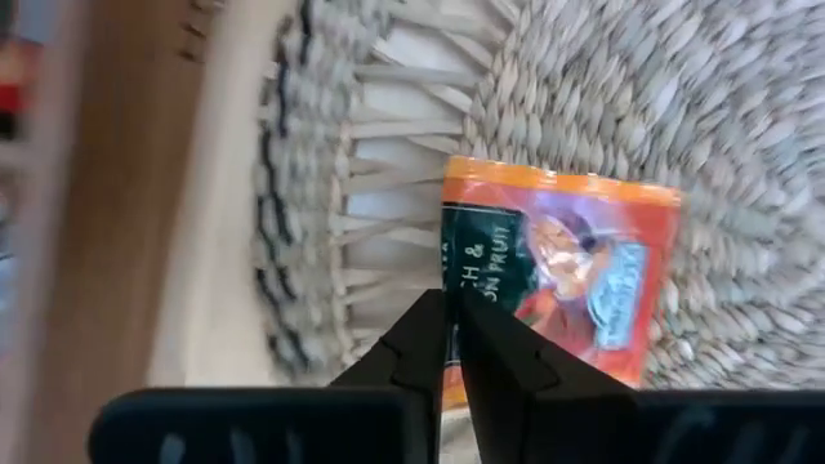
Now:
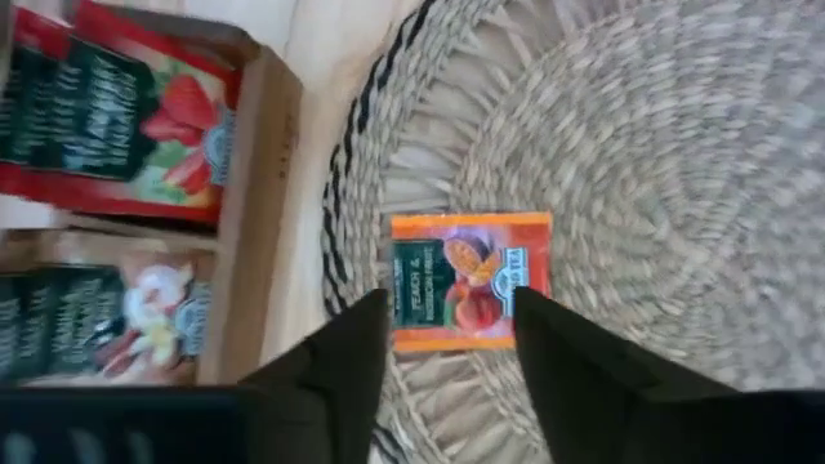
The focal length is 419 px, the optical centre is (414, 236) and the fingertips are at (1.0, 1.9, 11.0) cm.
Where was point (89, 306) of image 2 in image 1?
out of view
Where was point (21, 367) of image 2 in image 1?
out of view
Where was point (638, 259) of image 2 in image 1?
[752, 243]
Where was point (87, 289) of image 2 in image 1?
out of view
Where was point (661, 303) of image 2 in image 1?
[777, 313]
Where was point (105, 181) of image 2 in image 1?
out of view
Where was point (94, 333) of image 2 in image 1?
out of view
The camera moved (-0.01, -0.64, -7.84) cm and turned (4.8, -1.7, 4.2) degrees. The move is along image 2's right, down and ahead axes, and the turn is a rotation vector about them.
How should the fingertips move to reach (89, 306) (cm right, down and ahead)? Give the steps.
In image 1: out of view, so can't triangulate
Depth ≈ 15.5 cm
Right of the camera ≈ -12.2 cm
Down from the camera ≈ 2.6 cm
From the fingertips = (right, down, depth) - fingertips = (-12.2, 2.6, 15.5) - (1.0, 1.9, 11.0) = (-13.2, 0.7, 4.5) cm
If I closed now, would that point be between the fingertips? no
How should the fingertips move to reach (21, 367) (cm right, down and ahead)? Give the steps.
In image 1: out of view, so can't triangulate
Depth ≈ 14.6 cm
Right of the camera ≈ -13.9 cm
Down from the camera ≈ 4.7 cm
From the fingertips = (right, down, depth) - fingertips = (-13.9, 4.7, 14.6) - (1.0, 1.9, 11.0) = (-14.9, 2.8, 3.6) cm
If I closed now, would that point be between the fingertips? no
